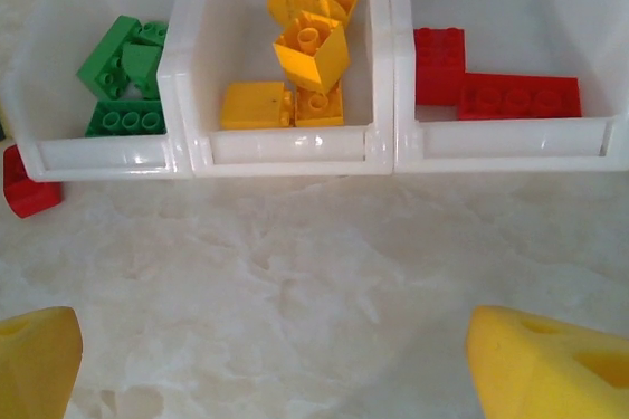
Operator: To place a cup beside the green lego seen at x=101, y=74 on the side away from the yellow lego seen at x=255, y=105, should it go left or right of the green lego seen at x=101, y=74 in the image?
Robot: Left
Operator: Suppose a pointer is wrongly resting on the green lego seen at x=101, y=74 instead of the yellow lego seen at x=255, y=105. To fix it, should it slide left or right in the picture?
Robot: Right
